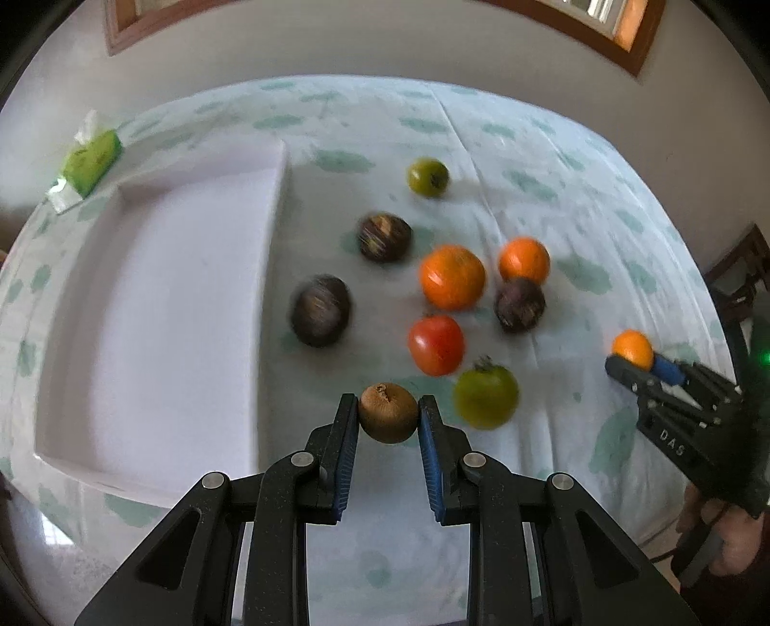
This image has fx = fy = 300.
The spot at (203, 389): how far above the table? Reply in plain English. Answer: Its height is 0.000 m.
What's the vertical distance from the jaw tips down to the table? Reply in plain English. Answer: The tips are 0.033 m up.
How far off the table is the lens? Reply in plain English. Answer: The camera is at 0.165 m.
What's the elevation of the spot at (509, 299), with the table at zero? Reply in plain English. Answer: Its height is 0.021 m.
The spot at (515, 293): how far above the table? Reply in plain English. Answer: Its height is 0.025 m.
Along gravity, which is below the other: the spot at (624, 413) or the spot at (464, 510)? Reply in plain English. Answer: It's the spot at (624, 413).
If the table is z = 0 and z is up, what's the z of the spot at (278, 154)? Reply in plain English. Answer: Its height is 0.021 m.
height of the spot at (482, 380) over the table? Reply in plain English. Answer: Its height is 0.029 m.
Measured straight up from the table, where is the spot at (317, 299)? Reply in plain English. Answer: It's 0.027 m up.
